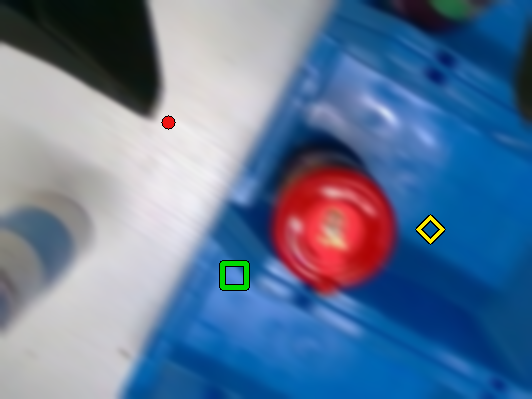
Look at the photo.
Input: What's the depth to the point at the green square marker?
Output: ~18.3 in
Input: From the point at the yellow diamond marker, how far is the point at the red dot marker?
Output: ~8.4 in
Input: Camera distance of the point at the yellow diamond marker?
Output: ~17.8 in
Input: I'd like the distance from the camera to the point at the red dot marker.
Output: ~17.5 in
